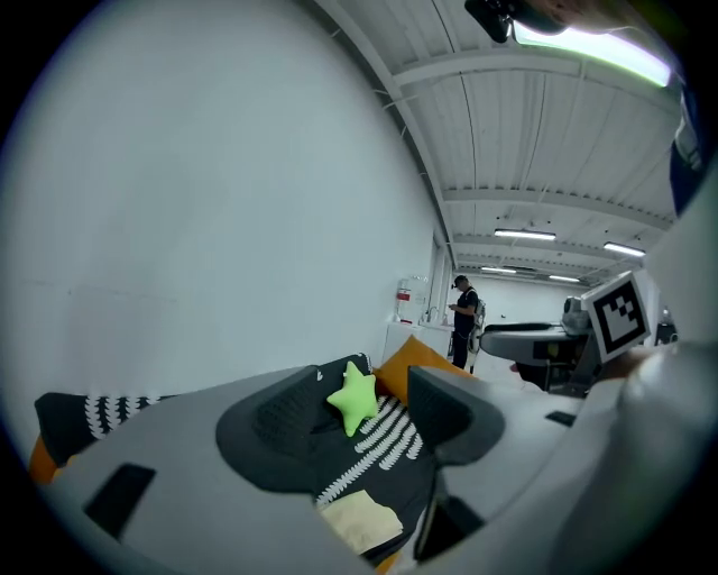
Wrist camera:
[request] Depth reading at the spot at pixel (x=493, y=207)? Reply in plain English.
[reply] 239.2 centimetres.
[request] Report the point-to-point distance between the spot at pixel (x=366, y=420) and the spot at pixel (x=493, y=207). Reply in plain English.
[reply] roughly 351.7 centimetres
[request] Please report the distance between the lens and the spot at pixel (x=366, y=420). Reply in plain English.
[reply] I'd estimate 74.9 centimetres.
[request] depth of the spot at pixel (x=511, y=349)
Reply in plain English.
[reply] Somewhere near 14.6 centimetres.
